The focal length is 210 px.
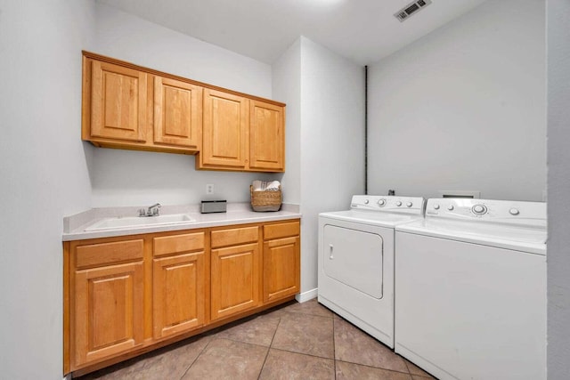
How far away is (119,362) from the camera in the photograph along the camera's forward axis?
140 centimetres

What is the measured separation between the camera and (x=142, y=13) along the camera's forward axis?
1899 millimetres

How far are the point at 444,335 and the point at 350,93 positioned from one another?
2434 millimetres

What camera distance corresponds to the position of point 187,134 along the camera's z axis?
1.85m

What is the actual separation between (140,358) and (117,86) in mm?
1918

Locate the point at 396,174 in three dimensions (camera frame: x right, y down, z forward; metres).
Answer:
(1.27, -0.17, 2.43)

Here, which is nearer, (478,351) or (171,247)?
(478,351)

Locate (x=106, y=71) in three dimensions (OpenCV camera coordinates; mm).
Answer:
(-1289, -855, 1541)

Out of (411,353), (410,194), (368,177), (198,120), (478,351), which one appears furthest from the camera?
(368,177)

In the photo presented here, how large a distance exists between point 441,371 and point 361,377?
1.52ft

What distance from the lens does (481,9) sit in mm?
1800

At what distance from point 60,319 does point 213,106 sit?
69.6 inches

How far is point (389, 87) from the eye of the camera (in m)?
2.51

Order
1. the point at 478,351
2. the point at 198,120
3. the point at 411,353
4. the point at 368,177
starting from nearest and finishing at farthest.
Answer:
the point at 478,351 < the point at 411,353 < the point at 198,120 < the point at 368,177

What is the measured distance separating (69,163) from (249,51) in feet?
6.60

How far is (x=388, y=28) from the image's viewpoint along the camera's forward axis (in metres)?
2.10

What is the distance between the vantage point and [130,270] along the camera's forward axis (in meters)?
1.35

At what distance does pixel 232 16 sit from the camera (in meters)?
1.94

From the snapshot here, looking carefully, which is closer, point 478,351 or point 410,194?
point 478,351

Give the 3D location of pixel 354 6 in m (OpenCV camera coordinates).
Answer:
(0.60, -1.58, 1.84)

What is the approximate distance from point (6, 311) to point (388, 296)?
75.6 inches

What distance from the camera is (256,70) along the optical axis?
2.58 metres

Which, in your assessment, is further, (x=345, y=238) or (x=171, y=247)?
(x=345, y=238)
